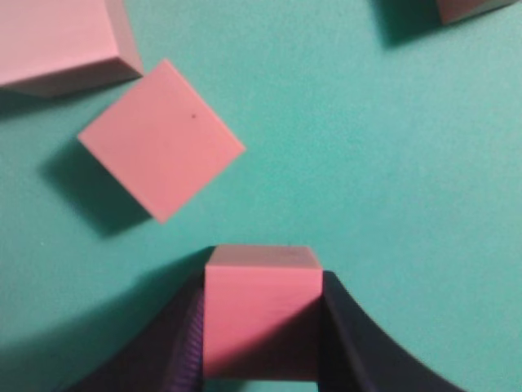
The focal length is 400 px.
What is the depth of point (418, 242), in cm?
14.0
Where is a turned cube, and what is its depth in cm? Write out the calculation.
Location: (161, 139)
Opposite edges: (121, 97), (201, 188)
Apparent size = √((201 − 121)² + (188 − 97)²) = 121 px
Physical size ≈ 3.0 cm
Depth = focal length × physical size / apparent size = 400 × 3.0 / 121 = 9.9 cm
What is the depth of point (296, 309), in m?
0.106
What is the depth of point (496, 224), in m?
0.142
